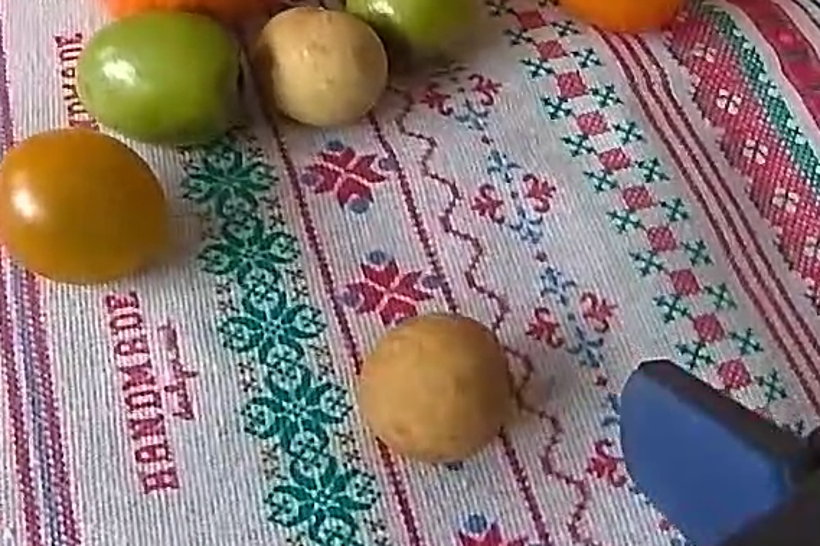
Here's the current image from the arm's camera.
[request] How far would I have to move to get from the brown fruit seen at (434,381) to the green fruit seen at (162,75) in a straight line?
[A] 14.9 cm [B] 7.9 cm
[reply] [B]
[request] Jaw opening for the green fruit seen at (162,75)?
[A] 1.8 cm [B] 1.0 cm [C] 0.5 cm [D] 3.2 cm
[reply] [D]
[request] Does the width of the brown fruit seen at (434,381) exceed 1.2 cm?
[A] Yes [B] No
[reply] [A]
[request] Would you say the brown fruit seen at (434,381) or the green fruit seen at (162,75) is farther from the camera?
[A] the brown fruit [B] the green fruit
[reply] [B]
